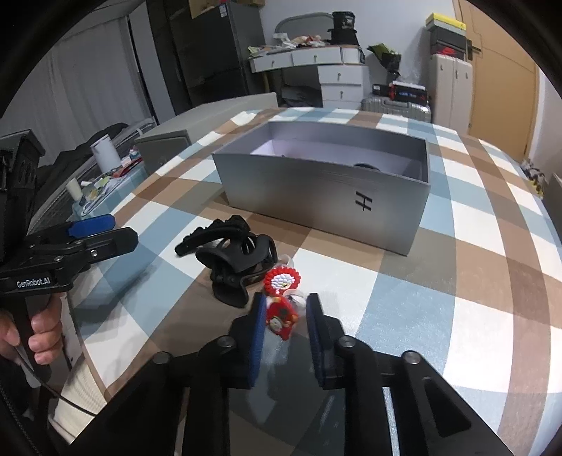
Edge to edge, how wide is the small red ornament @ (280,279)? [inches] Something like 0.9 in.
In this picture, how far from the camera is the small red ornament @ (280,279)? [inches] Its depth is about 5.2 in.
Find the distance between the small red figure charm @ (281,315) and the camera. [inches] I'd estimate 4.7 in.
